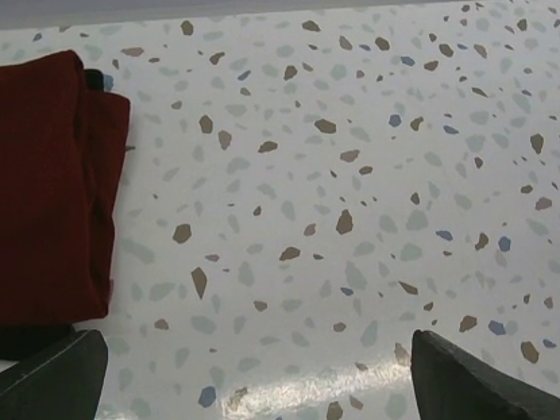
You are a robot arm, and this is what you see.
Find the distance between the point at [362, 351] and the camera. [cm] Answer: 41.0 centimetres
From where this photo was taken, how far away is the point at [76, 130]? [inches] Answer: 15.8 inches
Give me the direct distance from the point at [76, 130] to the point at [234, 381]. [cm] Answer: 22.3 centimetres
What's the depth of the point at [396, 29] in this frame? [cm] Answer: 58.4 centimetres
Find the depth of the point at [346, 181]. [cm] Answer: 48.4 centimetres
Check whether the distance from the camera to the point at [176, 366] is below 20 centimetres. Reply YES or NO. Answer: NO
